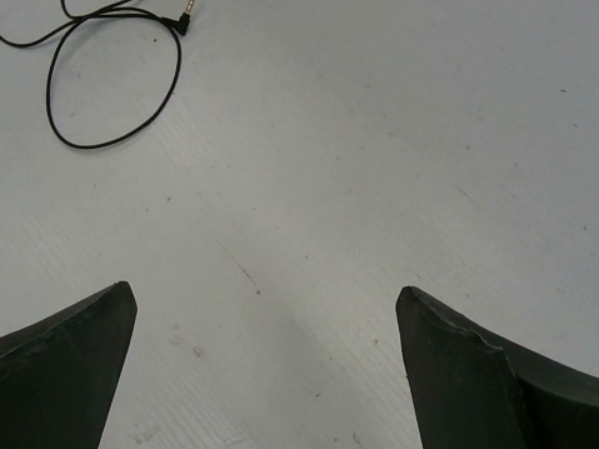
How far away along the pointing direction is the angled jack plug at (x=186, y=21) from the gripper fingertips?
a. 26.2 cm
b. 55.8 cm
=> a
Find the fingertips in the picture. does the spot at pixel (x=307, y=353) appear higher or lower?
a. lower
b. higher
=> a
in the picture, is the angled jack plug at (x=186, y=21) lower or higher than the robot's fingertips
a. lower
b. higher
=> b
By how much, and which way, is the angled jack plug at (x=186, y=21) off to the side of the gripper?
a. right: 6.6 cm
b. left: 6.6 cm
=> b
